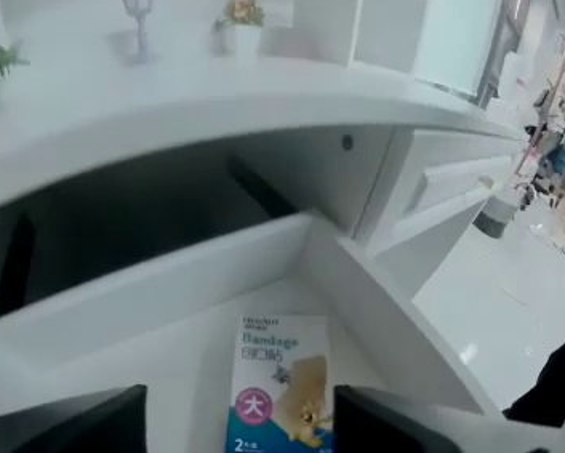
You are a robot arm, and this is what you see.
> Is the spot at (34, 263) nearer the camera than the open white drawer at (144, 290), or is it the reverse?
open white drawer at (144, 290)
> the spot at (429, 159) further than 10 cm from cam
yes
